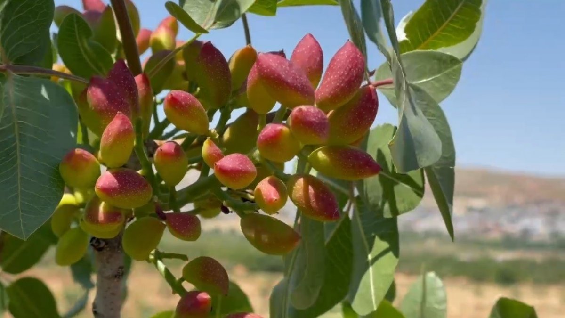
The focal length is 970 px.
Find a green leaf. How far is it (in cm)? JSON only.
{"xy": [444, 162], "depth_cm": 33.3}
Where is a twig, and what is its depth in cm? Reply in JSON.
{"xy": [170, 56], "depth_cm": 34.8}
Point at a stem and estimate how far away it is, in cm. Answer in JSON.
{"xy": [144, 157], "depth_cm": 31.1}
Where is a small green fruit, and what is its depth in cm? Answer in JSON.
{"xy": [269, 234], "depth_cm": 30.3}
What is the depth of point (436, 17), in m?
0.354
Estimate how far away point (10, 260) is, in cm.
43.5
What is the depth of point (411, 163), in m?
0.278
